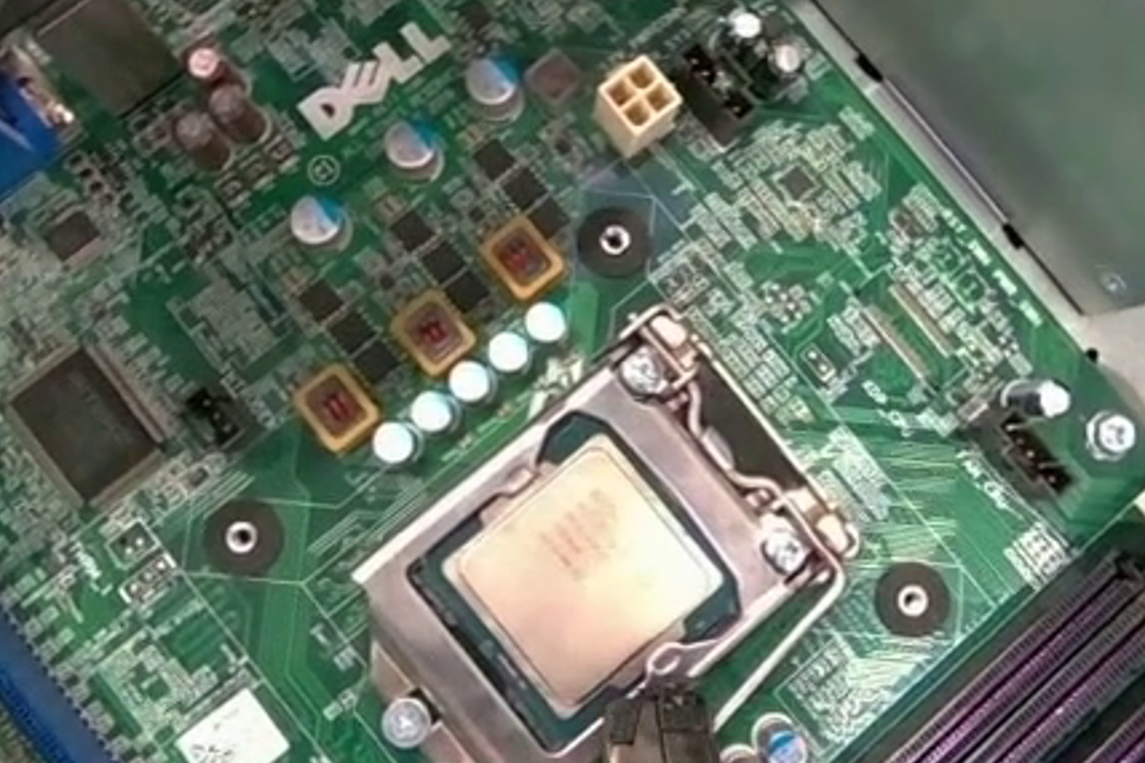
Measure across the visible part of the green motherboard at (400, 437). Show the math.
Real span ≈ 16.1 cm
Opposite edges: (93, 724), (819, 47)
Span in pixels = √((819 - 93)² + (724 - 47)²) = 993 px
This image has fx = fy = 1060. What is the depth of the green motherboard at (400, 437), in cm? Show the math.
Distance from the camera = focal length · real span / span in pixels = 1060 · 16.1 / 993 = 17.2 cm
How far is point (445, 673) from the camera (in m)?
0.161
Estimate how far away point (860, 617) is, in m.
0.171
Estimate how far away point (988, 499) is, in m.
0.175
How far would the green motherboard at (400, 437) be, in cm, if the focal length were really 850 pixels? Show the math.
Distance from the camera = focal length · real span / span in pixels = 850 · 16.1 / 993 = 13.8 cm
